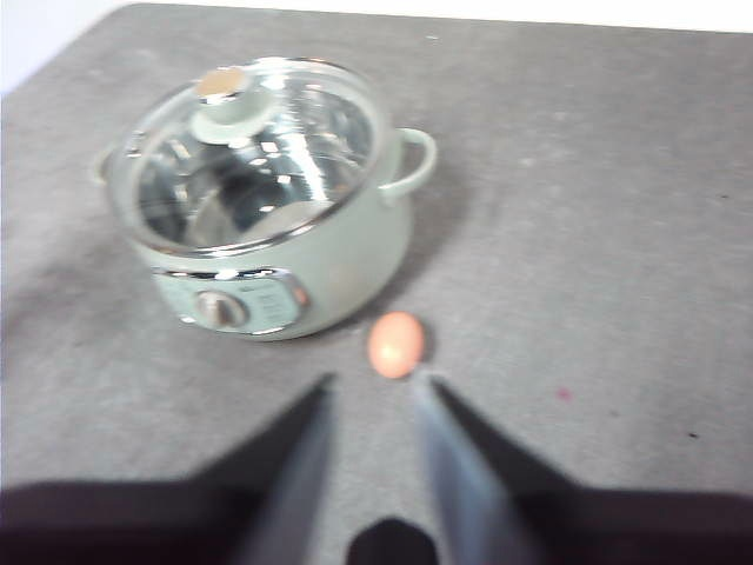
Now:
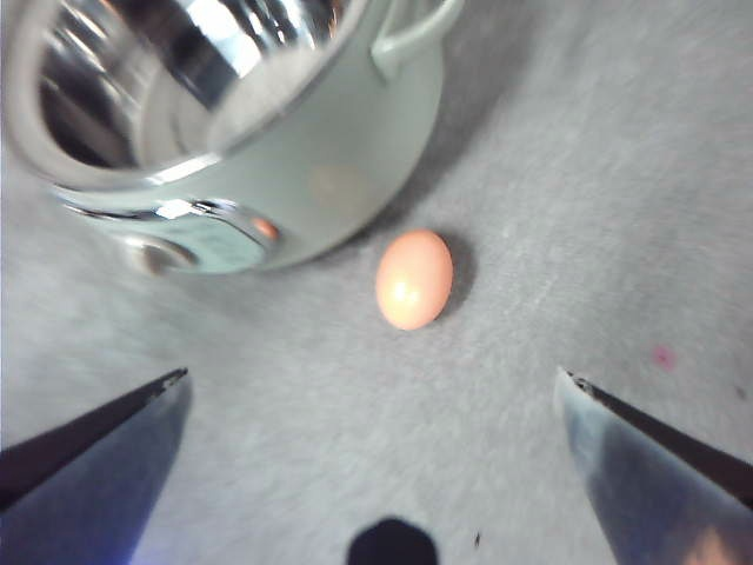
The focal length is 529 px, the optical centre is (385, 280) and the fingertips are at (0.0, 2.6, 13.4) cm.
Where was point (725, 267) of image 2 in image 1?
[597, 339]
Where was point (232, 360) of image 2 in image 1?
[251, 412]
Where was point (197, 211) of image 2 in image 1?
[260, 275]
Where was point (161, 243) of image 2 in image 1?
[231, 299]
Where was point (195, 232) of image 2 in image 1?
[257, 291]
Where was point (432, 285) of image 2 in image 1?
[409, 349]
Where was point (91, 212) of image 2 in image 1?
[175, 272]
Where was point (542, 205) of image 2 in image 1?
[479, 302]
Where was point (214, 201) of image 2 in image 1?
[274, 269]
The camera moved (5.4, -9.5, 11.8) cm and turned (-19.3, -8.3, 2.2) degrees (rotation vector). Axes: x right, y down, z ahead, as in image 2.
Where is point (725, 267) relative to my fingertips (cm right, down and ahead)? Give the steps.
Same point in image 1: (597, 339)
Lens distortion: small
Corrected for the turn = (597, 339) rotated by (19.3, 8.3, -2.2) degrees = (698, 145)
Disparity in y = 145 - 267 = -122 px
Pixels from centre = 145 - 280 = -135 px
Depth = (focal length * move down - pixels from centre * move ahead) / disparity = (529 * (-9.5) - (-135) * 11.8) / (-122) = (-5025.5 - (-1593)) / (-122) = -3432.5 / (-122) = 28.1 cm
Right of the camera: about 17.8 cm
Down from the camera: about -0.7 cm
Offset = (right, down, depth) - fingertips = (17.8, -0.7, 28.1) - (0.0, 2.6, 13.4) = (17.8, -3.3, 14.7) cm
Would the fingertips close on that exact spot? no
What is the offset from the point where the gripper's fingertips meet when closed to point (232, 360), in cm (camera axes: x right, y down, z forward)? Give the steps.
Same point in image 1: (251, 412)
Lens distortion: small
Corrected for the turn = (251, 412) rotated by (19.3, 8.3, -2.2) degrees = (335, 233)
Disparity in y = 233 - 360 = -127 px
Pixels from centre = 233 - 280 = -47 px
Depth = (focal length * move down - pixels from centre * move ahead) / disparity = (529 * (-9.5) - (-47) * 11.8) / (-127) = (-5025.5 - (-554.6)) / (-127) = -4470.9 / (-127) = 35.2 cm
Right of the camera = (x - centre x) * depth / focal length = (232 - 385) * 35.2 / 529 = -10.2 cm
Down from the camera = (y - centre y) * depth / focal length = (360 - 280) * 35.2 / 529 = 5.3 cm
Offset = (right, down, depth) - fingertips = (-10.2, 5.3, 35.2) - (0.0, 2.6, 13.4) = (-10.2, 2.7, 21.8) cm
Would the fingertips close on that exact spot? no
